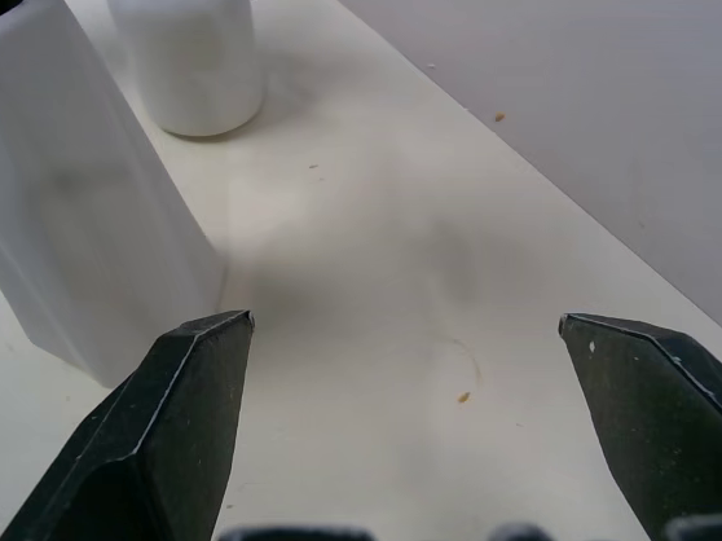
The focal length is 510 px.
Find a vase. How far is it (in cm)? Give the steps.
Position in the image: (183, 18)
Edge pixels: (128, 56), (254, 37)
Apparent size = √((254 - 128)² + (56 - 37)²) = 127 px
True size ≈ 6.6 cm
Distance = focal length · true size / apparent size = 510 · 6.6 / 127 = 26.5 cm
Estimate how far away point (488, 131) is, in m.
0.329
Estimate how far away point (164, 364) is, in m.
0.070
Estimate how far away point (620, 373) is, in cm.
8.3
